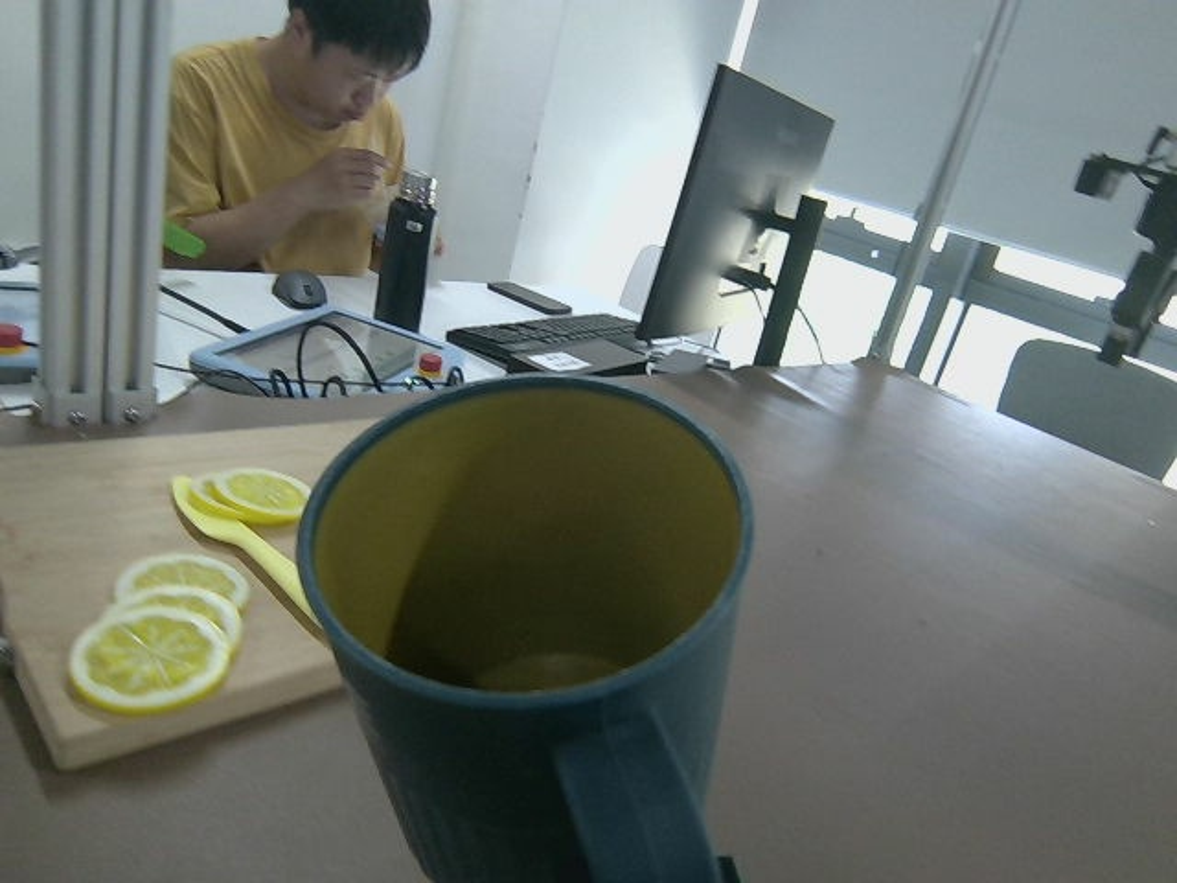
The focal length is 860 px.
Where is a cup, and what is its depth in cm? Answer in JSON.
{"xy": [534, 698], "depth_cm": 11.5}
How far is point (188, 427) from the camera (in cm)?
59.8
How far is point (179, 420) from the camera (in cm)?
60.7
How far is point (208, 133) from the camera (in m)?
1.400
